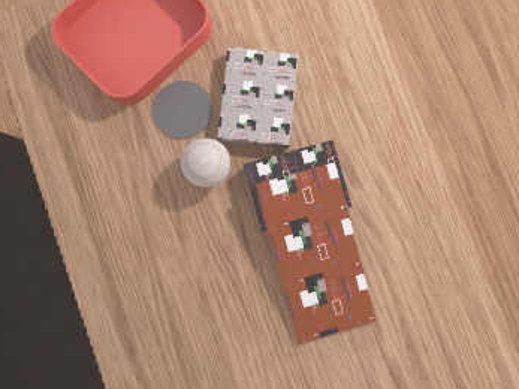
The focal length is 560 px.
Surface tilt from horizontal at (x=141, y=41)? 0 degrees
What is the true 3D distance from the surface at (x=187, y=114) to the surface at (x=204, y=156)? 106 mm
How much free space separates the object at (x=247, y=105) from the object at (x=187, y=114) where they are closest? 15 mm
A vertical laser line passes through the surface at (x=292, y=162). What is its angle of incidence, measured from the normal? 0 degrees
